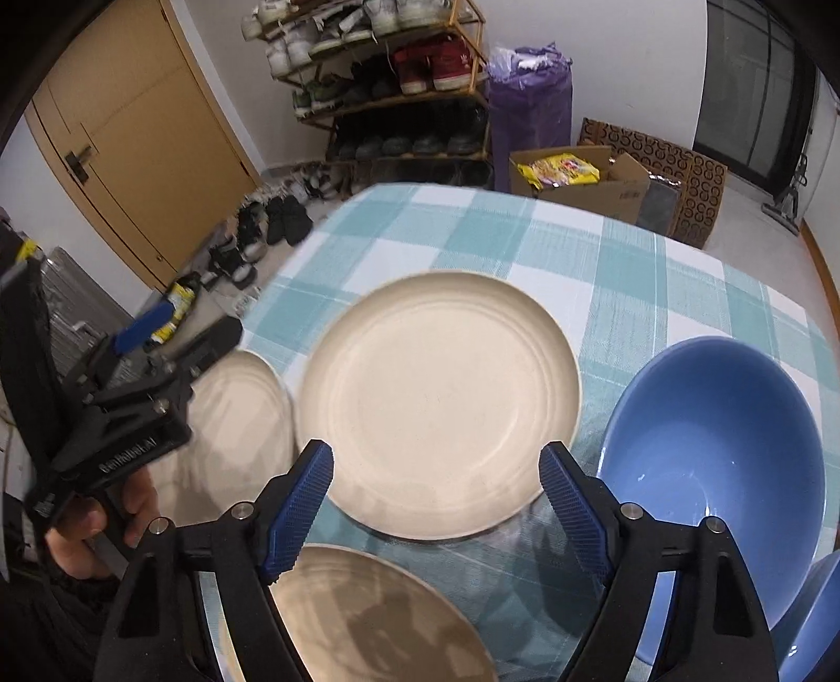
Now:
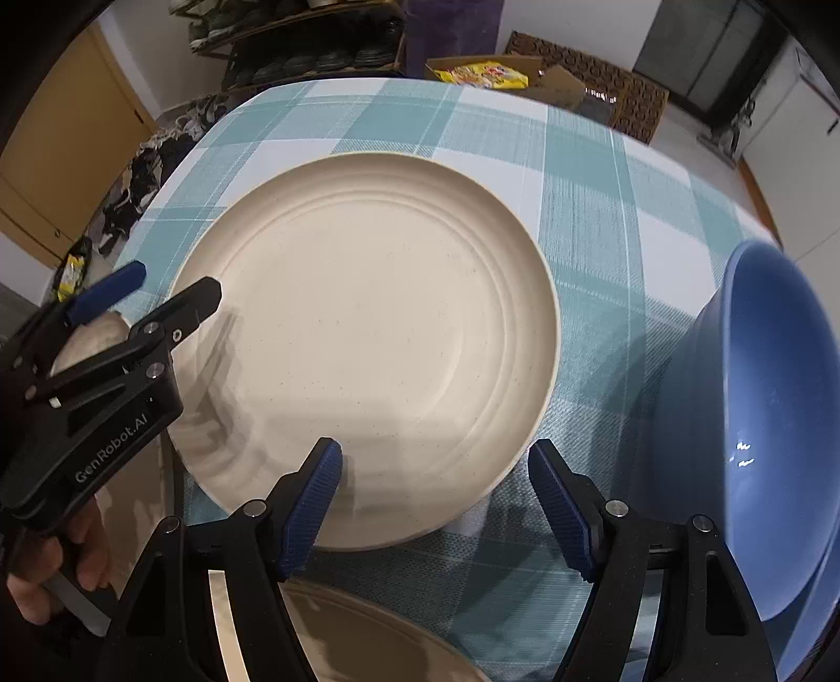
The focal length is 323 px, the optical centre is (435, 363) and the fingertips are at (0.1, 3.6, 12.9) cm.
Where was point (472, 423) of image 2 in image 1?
[515, 471]
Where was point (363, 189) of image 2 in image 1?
[456, 298]
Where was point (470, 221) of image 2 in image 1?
[532, 329]
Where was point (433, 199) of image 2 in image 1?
[506, 310]
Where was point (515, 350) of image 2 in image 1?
[552, 425]
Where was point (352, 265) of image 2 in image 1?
[448, 355]
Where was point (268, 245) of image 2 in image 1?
[388, 332]
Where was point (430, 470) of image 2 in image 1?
[482, 500]
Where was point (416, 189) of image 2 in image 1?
[494, 301]
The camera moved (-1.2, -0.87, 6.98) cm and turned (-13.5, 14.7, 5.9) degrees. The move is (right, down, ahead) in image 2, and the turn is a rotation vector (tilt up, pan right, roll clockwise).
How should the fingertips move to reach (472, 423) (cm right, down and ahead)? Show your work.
Match in image 1: (515, 471)
Lens distortion: too large to triangulate
Depth: about 13.5 cm
Right of the camera = (x - centre x) * depth / focal length = (472 - 435) * 13.5 / 323 = 1.5 cm
Down from the camera = (y - centre y) * depth / focal length = (423 - 363) * 13.5 / 323 = 2.5 cm
From the fingertips = (right, down, depth) - fingertips = (1.5, 2.5, 13.5) - (0.1, 3.6, 12.9) = (1.4, -1.1, 0.6) cm
Between the fingers? maybe
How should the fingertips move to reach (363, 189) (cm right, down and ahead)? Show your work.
Match in image 1: (456, 298)
Lens distortion: too large to triangulate
Depth: about 16.0 cm
Right of the camera: about -4.1 cm
Down from the camera: about -9.8 cm
From the fingertips = (right, down, depth) - fingertips = (-4.1, -9.8, 16.0) - (0.1, 3.6, 12.9) = (-4.2, -13.4, 3.1) cm
Between the fingers? no
